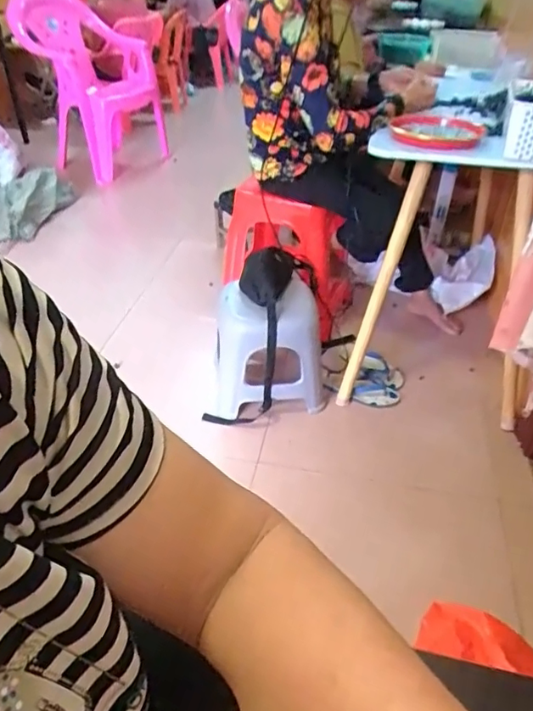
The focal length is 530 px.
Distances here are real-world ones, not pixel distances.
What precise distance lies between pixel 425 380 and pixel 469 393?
0.14 meters

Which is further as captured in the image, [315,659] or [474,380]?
[474,380]

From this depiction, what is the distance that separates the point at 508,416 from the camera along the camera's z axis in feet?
4.84

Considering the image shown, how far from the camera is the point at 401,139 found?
120.1 cm

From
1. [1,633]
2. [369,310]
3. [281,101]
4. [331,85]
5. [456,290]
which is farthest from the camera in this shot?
[456,290]

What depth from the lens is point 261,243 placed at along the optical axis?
75.06 inches

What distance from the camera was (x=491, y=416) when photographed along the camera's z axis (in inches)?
60.26

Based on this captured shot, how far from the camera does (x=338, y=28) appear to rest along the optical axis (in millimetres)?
1929

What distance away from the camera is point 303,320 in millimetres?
1434

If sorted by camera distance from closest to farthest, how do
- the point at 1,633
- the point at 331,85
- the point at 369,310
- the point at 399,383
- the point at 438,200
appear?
the point at 1,633
the point at 331,85
the point at 369,310
the point at 399,383
the point at 438,200

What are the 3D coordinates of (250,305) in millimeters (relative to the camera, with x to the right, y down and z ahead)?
(-43, -137, 1432)

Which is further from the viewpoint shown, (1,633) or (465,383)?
(465,383)

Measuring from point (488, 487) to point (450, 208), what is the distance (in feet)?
4.38

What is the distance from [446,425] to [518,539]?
1.204ft

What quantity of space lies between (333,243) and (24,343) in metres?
1.50

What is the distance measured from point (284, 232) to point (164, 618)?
1827 millimetres

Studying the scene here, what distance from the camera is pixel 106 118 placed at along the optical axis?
2.62 meters

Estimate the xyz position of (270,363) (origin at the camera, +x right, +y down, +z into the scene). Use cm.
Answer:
(1.0, 2.2, 142.1)

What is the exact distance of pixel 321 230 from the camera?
1576 millimetres

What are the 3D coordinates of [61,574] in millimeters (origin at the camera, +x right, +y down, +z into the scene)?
(-81, 87, 209)

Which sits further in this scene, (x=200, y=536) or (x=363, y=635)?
(x=200, y=536)

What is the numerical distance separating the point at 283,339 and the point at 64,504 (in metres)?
1.18

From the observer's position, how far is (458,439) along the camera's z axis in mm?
1493
